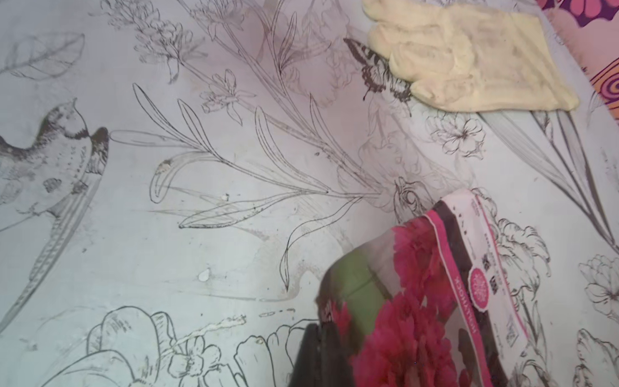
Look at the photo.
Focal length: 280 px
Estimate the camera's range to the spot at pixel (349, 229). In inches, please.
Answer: 7.5 in.
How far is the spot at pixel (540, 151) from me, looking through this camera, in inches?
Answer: 10.7 in.
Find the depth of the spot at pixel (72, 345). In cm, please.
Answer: 13.7 cm.
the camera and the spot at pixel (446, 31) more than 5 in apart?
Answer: Yep.
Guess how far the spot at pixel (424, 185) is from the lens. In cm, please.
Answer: 21.9 cm.
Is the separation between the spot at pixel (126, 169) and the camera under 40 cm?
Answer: Yep.
